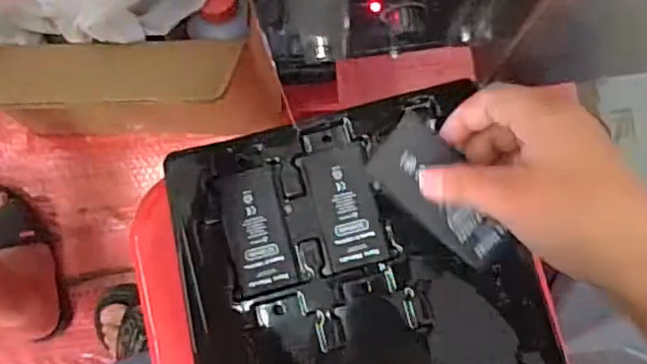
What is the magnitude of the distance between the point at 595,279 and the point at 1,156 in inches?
35.53

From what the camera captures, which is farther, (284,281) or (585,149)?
(284,281)

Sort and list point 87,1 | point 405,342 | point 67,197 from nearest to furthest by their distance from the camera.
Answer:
point 405,342, point 87,1, point 67,197

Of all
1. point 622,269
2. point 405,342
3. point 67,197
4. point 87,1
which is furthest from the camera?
point 67,197

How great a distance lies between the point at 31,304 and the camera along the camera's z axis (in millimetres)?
891

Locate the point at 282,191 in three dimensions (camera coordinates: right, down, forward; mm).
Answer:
(-29, 7, 447)

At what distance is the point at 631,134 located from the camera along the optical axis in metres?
0.989

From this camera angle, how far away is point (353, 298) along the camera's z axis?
1.420ft

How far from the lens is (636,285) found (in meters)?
0.266

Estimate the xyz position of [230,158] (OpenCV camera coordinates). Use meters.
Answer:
(-0.066, -0.017, 0.448)

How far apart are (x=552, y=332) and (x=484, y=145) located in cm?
16.0

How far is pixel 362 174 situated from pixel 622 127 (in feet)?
2.313

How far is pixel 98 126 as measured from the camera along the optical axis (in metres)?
0.936

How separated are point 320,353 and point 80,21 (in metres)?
0.440

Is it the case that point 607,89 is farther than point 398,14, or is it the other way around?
point 607,89

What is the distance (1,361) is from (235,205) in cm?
69.3

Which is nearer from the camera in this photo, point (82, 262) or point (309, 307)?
point (309, 307)

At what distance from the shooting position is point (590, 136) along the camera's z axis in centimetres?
28.6

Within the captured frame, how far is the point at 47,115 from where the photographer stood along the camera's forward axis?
91.3 centimetres

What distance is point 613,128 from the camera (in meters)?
0.987

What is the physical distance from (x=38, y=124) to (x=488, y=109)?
2.546 feet

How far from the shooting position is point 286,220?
1.457 ft

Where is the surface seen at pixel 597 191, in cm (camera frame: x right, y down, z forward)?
(12.2, 0.4, 28.0)
